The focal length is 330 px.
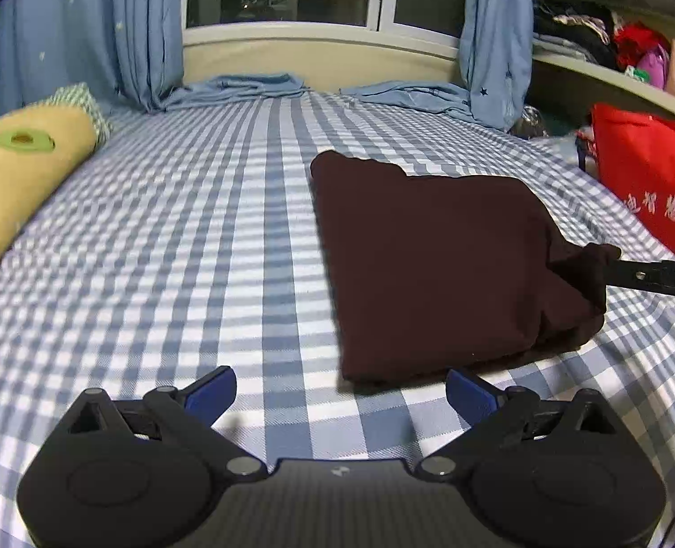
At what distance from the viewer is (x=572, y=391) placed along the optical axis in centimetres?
21.2

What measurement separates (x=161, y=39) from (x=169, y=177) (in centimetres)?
77.3

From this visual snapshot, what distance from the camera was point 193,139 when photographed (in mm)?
631

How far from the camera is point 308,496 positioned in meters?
0.05

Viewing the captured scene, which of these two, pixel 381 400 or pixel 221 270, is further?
pixel 221 270

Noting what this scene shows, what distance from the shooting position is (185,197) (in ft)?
1.35

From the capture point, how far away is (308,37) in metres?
1.06

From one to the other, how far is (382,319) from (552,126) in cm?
128.7

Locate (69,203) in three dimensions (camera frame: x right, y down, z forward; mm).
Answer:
(-445, -123, 405)

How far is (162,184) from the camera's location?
44.8cm

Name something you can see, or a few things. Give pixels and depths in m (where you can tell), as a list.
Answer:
- yellow bolster [24,177]
- checked bedsheet [182,248]: 0.323 m
- red bag [645,177]

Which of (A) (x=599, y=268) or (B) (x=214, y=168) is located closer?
(A) (x=599, y=268)

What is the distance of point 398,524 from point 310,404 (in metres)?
0.17

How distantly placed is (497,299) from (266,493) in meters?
0.23

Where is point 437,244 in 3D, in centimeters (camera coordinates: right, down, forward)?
(8.8, -2.6, 28.1)

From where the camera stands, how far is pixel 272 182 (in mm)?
454

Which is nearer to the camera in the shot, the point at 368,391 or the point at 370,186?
the point at 368,391

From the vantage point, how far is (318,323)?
0.26m
